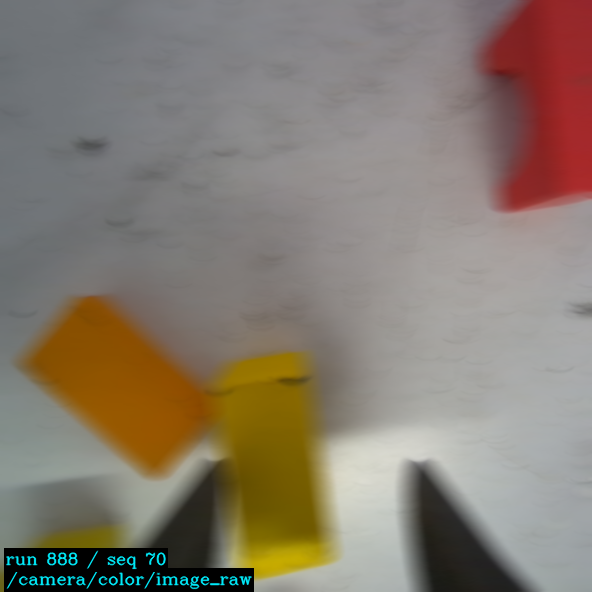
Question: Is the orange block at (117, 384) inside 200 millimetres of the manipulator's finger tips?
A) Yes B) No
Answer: A

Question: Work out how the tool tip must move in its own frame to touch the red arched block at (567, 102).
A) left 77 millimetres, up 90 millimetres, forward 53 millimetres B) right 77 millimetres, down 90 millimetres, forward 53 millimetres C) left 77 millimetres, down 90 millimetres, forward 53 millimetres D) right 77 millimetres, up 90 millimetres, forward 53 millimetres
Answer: D

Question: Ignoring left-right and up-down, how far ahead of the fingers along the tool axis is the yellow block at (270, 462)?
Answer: 9 millimetres

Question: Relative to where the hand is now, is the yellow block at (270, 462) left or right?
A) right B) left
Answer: B

